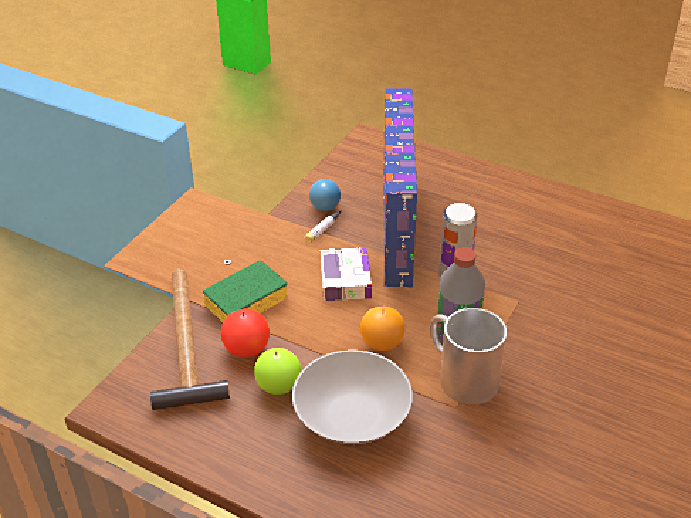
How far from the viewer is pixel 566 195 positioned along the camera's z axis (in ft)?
5.688

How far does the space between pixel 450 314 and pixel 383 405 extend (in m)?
0.164

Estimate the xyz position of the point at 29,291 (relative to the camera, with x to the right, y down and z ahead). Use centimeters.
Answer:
(-92.3, 9.5, 277.3)

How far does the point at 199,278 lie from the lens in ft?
5.150

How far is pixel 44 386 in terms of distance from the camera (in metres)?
2.496

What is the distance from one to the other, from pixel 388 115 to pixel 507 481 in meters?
0.635

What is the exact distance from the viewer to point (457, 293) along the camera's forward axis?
4.473 ft

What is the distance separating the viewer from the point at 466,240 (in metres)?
1.485

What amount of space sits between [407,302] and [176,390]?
0.396 metres

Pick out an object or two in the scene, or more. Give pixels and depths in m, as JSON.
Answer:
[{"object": "box", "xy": [399, 189], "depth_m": 1.432}, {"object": "ball", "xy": [324, 195], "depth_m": 1.666}, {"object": "bowl", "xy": [352, 396], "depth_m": 1.374}]

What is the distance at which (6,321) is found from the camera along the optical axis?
268.0cm

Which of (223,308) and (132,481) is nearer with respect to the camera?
(132,481)

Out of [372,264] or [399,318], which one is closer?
[399,318]

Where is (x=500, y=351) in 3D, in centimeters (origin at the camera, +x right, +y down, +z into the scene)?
(21.1, 12.6, 131.3)

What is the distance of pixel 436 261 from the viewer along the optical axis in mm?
1599

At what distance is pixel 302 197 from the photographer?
5.694 ft

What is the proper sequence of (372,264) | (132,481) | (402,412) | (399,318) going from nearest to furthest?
(132,481) < (402,412) < (399,318) < (372,264)

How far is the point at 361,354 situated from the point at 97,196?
1473 millimetres
